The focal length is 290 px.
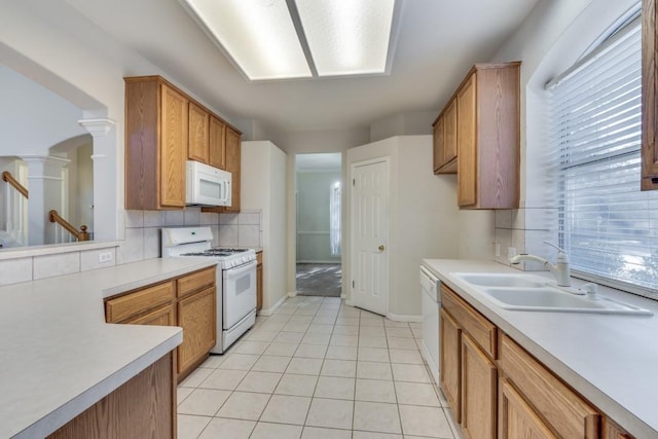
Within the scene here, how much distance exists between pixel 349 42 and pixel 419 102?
1613 mm

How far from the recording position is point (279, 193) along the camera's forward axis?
4098 mm

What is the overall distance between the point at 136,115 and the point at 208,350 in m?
2.00

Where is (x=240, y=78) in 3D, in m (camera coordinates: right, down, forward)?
(-0.86, -1.37, 2.84)

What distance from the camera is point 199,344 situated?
235 centimetres

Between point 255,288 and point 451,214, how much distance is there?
7.95 ft

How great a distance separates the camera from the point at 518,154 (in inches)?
80.7

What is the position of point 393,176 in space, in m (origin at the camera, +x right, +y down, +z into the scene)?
(0.77, -0.52, 3.51)

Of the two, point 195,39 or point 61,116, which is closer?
point 195,39

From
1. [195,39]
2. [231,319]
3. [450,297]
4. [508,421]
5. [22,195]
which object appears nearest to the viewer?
[508,421]

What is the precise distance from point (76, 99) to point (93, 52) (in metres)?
0.35

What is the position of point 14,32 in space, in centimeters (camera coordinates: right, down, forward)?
(-172, -102, 160)

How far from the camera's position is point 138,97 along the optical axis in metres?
2.32

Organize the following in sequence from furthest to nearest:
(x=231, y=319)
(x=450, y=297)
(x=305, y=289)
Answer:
(x=305, y=289), (x=231, y=319), (x=450, y=297)

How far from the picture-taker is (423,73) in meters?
2.78

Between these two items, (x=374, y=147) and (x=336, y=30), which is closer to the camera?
(x=336, y=30)

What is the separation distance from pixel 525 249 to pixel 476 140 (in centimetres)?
82

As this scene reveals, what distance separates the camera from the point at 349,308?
3977mm

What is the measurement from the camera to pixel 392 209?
351 centimetres

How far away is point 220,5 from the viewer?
1.72 m

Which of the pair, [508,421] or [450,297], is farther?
[450,297]

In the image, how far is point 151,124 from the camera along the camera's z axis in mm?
2299

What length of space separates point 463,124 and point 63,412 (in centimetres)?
260
